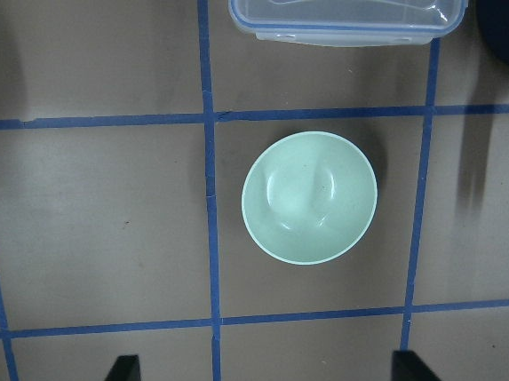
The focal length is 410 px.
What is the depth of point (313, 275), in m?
0.490
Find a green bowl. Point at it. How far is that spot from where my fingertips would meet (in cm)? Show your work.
Where the fingertips would meet: pixel (263, 361), depth ≈ 16.0 cm
Green bowl: pixel (308, 200), depth ≈ 45.8 cm
Forward = object depth - fingertip depth = 45.8 - 16.0 = 29.8 cm
Right of the fingertips ≈ 7.2 cm
Down from the fingertips ≈ -7.2 cm
Total distance = sqrt(forward^2 + right^2 + down^2) = sqrt(29.8^2 + 7.2^2 + (-7.2)^2) = 31.5 cm
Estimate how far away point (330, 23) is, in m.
0.339
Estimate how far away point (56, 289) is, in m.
0.470
